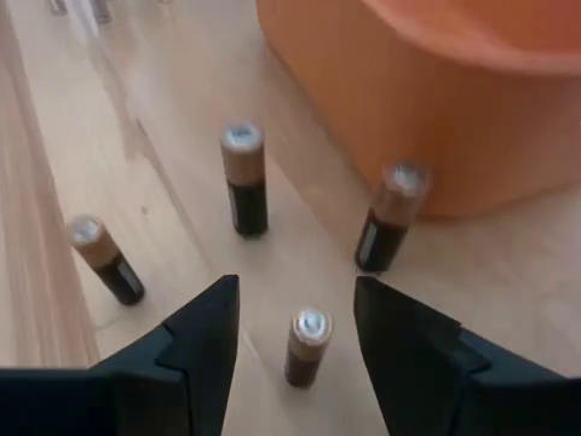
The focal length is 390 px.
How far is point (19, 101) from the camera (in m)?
0.214
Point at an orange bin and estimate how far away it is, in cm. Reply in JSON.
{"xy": [487, 89], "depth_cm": 9.3}
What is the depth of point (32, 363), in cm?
13.0
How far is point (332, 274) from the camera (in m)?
0.144
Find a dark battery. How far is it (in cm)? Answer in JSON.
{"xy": [403, 188], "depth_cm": 10.6}
